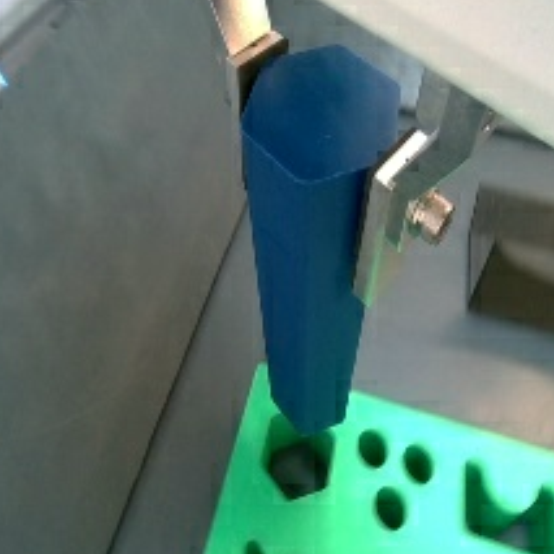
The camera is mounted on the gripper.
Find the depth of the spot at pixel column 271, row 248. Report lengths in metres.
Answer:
0.148
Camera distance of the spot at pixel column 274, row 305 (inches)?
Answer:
6.7
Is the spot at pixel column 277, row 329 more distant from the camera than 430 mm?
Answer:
nope
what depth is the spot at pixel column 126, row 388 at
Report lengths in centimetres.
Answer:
32.9
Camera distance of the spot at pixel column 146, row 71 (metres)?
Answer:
0.393
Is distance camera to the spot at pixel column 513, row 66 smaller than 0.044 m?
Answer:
nope
